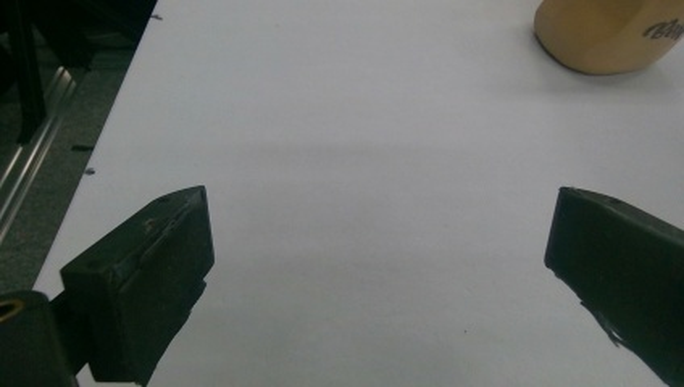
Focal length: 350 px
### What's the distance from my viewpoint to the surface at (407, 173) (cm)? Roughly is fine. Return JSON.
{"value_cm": 17}

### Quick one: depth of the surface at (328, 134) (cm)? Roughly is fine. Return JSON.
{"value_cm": 18}

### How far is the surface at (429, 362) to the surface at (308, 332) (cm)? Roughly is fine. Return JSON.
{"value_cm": 4}

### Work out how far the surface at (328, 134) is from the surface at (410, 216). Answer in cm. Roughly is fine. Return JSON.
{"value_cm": 6}

